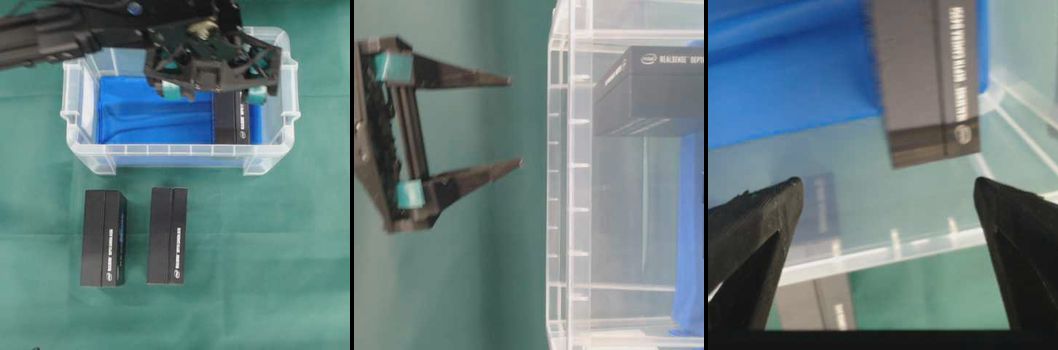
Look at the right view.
depth of the box at pixel (926, 73)
Use centimeters. Reply in plain English. -> From where the picture was taken, the box at pixel (926, 73) is about 24.0 cm away.
The spot at (1003, 62) — depth? Use centimeters. Reply in plain English. -> Seen from the camera, the spot at (1003, 62) lies at a depth of 33.1 cm.
I need to know: is the spot at (996, 87) over 17 cm from the camera? -> yep
What depth does the camera see the spot at (727, 109) at? Use centimeters. Reply in plain English. -> The distance between the camera and the spot at (727, 109) comes out to 32.8 cm.
is the spot at (1036, 59) nearer to camera compared to the spot at (894, 16) -> nope
